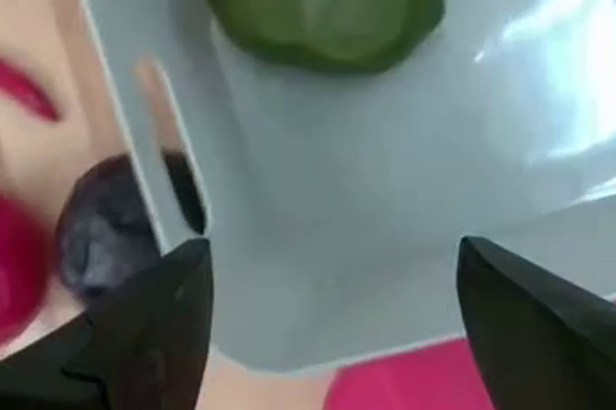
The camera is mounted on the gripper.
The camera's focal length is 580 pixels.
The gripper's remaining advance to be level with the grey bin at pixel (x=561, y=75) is 4.1 inches.
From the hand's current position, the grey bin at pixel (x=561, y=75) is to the right.
